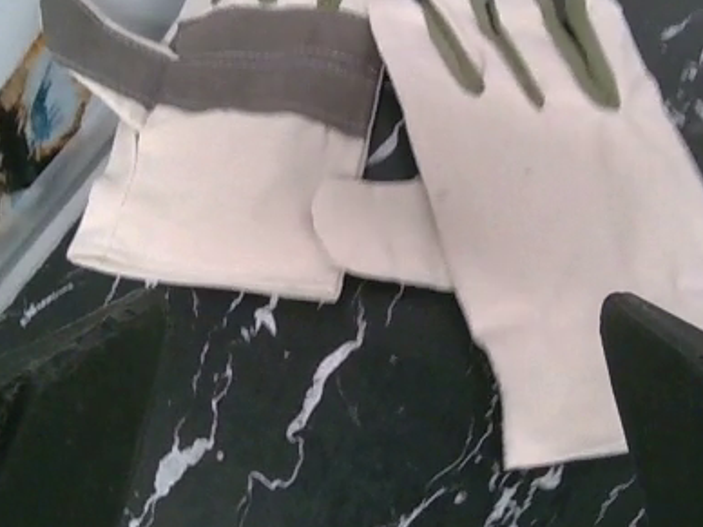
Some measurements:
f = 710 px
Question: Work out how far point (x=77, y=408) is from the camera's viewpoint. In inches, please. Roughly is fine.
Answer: around 4 in

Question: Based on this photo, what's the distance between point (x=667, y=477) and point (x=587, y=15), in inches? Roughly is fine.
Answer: around 12 in

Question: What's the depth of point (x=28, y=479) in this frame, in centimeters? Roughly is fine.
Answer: around 10 cm

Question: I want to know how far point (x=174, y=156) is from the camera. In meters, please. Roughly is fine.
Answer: around 0.34 m

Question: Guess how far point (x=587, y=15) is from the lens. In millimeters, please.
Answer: around 362 mm

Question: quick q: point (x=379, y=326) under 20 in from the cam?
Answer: yes

